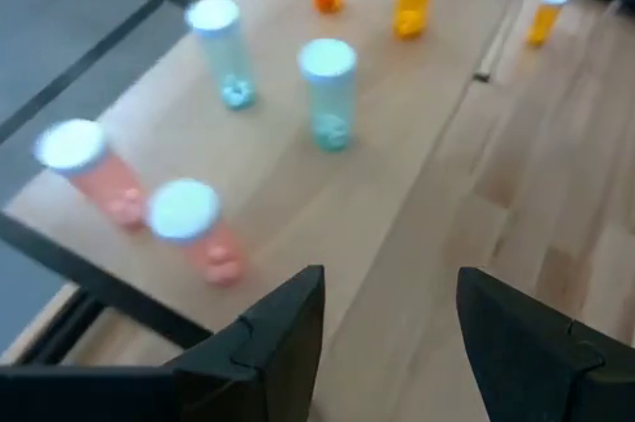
> how far r the fingers from the pink bottle at x=184, y=223
[cm]
9.1
> gap between jaw tips and the small orange bottle at x=407, y=13? [cm]
23.7
